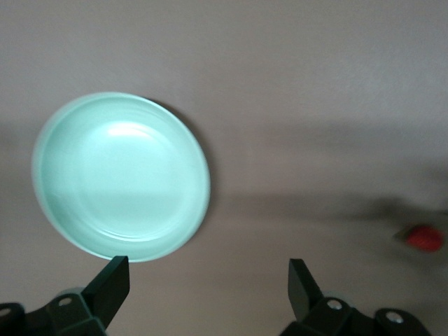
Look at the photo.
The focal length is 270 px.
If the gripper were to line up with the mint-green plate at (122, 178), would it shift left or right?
I'd say left.
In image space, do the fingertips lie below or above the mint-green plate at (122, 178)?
In the picture, the fingertips are below the mint-green plate at (122, 178).
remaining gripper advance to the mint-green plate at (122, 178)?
Something like 169 millimetres.
